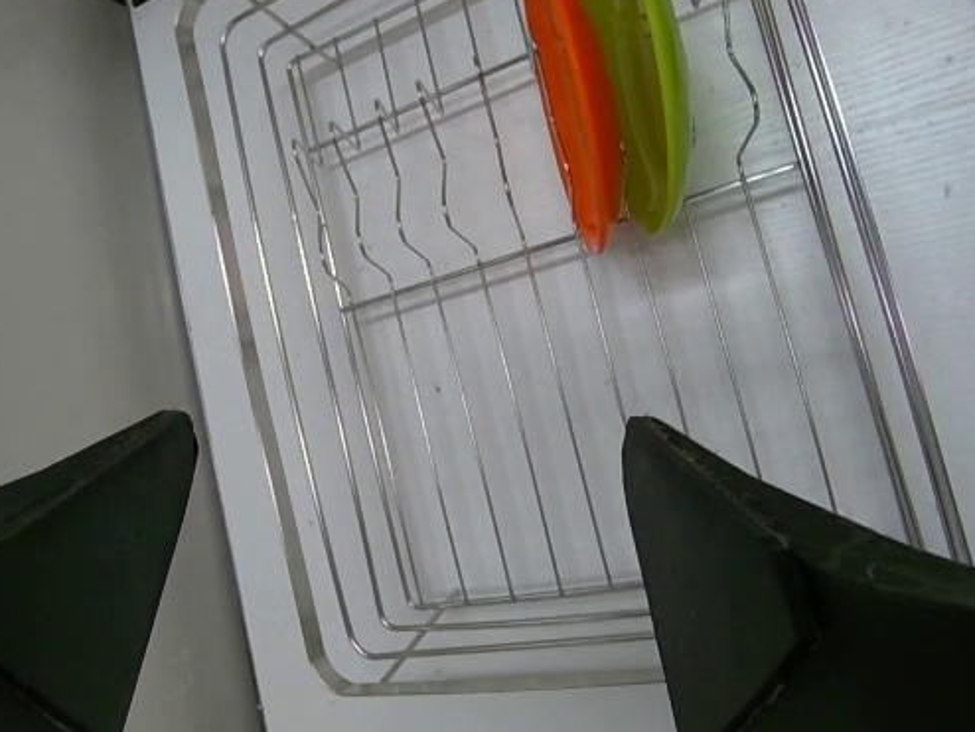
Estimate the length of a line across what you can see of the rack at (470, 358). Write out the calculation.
True size ~ 40.2 cm
Opposite edges: (247, 369), (861, 191)
Size in the image = sqrt((861 - 247)**2 + (369 - 191)**2) = 639 px
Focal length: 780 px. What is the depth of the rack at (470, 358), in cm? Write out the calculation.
Depth = focal length * true size / size in the image = 780 * 40.2 / 639 = 49.1 cm
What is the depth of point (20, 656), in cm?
9.1
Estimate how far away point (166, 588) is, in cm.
57.0
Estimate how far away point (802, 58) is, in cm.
39.7
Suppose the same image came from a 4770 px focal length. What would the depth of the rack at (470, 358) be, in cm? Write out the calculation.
Depth = focal length * true size / size in the image = 4770 * 40.2 / 639 = 300.1 cm
